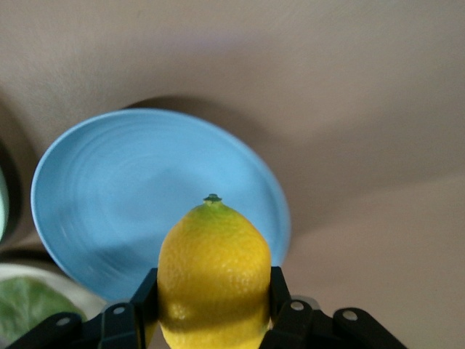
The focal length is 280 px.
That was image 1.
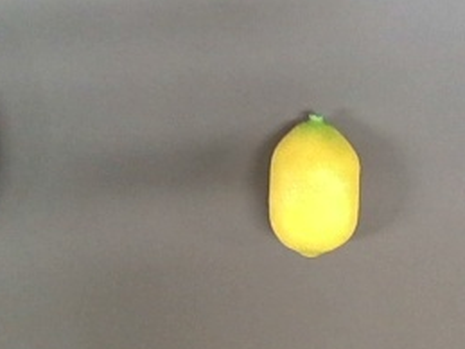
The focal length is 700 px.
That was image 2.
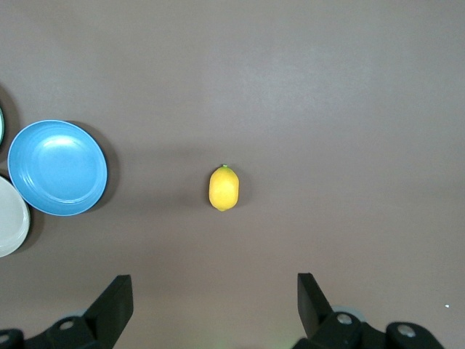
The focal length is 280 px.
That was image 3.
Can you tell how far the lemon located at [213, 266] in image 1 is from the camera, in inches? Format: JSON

{"estimate_in": 5.2}

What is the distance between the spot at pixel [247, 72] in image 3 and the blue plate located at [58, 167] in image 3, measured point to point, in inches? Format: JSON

{"estimate_in": 17.3}

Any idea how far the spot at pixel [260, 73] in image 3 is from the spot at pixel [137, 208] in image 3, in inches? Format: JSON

{"estimate_in": 15.3}

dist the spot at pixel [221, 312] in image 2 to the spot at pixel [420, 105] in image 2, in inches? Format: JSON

{"estimate_in": 8.6}

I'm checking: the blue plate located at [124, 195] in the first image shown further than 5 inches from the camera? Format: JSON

{"estimate": true}

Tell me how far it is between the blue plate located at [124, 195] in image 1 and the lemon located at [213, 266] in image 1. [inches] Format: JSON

{"estimate_in": 5.4}

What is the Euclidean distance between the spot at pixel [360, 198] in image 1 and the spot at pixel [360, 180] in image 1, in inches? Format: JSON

{"estimate_in": 0.7}

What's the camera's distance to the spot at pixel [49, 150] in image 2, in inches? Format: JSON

{"estimate_in": 20.4}

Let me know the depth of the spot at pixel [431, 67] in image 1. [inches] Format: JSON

{"estimate_in": 7.4}

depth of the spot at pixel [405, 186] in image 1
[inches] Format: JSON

{"estimate_in": 9.1}

